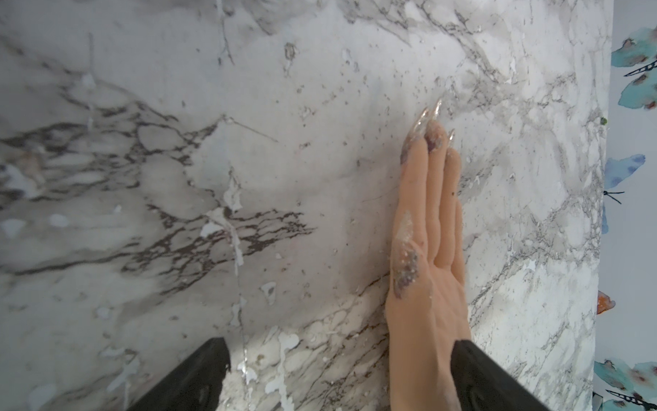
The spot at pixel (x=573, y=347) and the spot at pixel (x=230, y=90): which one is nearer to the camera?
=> spot at pixel (x=230, y=90)
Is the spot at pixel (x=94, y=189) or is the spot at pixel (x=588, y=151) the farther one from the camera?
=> spot at pixel (x=588, y=151)
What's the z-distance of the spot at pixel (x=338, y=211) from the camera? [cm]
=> 12.3
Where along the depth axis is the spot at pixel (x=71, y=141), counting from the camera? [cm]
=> 7.4
